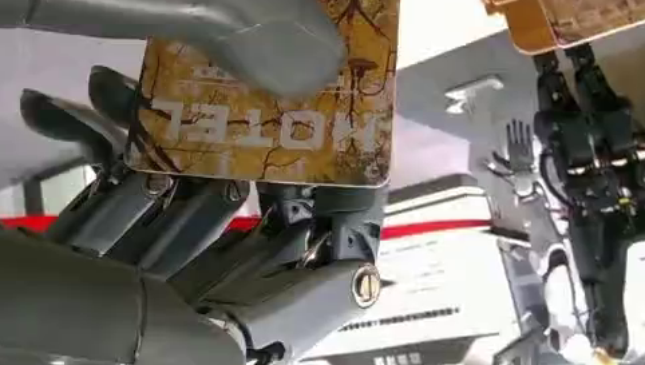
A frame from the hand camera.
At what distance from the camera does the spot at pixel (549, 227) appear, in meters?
1.982m.

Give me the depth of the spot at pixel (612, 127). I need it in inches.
81.2in.

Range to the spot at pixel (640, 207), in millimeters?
2018mm.

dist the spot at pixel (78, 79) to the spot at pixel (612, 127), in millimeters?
2052mm.

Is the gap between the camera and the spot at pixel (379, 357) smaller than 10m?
Yes.

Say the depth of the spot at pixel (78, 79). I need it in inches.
91.0in.

